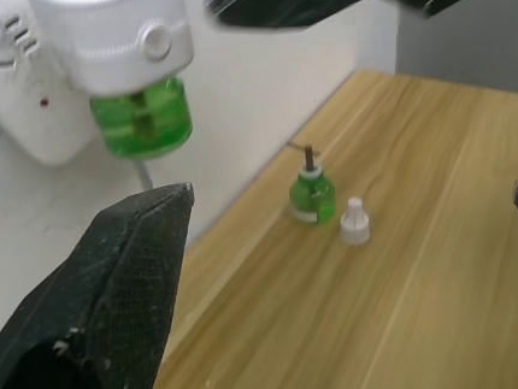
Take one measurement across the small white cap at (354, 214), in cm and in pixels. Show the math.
True size ≈ 4.2 cm
Opposite edges: (354, 196), (354, 243)
Size in the image = 243 - 196 = 47 px
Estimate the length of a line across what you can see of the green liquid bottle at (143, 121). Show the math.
True size ≈ 4.1 cm
Opposite edges: (102, 133), (188, 110)
Size in the image = √((188 - 102)² + (133 - 110)²) = 89 px
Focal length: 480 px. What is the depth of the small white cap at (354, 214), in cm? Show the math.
Depth = focal length × true size / size in the image = 480 × 4.2 / 47 = 42.9 cm
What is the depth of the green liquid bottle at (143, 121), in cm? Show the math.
Depth = focal length × true size / size in the image = 480 × 4.1 / 89 = 22.1 cm
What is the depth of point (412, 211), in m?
0.451
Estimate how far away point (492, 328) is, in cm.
34.2
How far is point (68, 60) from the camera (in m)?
0.193
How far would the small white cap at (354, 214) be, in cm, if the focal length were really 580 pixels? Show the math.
Depth = focal length × true size / size in the image = 580 × 4.2 / 47 = 51.8 cm
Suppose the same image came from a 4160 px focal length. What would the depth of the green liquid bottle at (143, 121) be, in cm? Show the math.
Depth = focal length × true size / size in the image = 4160 × 4.1 / 89 = 191.6 cm
